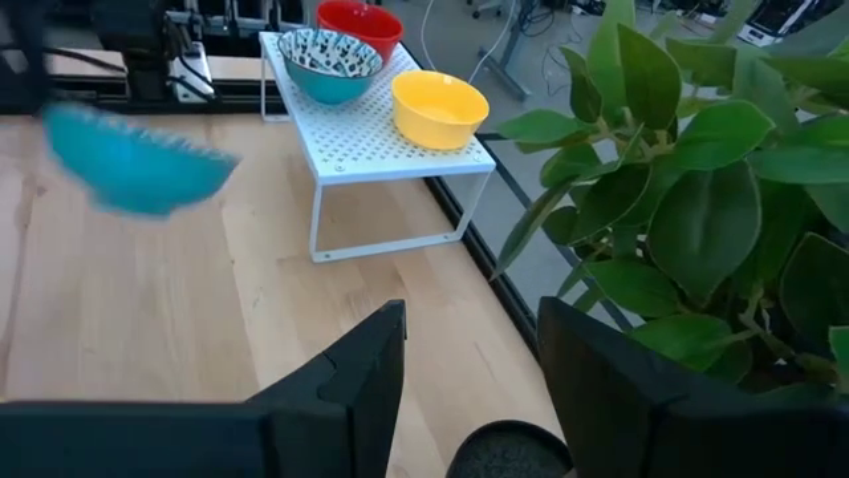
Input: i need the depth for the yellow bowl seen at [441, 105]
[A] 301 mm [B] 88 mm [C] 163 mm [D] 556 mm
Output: D
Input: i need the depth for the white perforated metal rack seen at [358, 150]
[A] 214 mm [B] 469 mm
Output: B
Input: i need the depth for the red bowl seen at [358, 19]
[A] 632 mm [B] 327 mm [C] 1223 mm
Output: A
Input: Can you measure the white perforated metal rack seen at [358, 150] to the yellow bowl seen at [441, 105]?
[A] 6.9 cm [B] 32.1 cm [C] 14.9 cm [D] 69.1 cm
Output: C
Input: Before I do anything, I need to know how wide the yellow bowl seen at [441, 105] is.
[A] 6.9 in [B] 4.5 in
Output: B
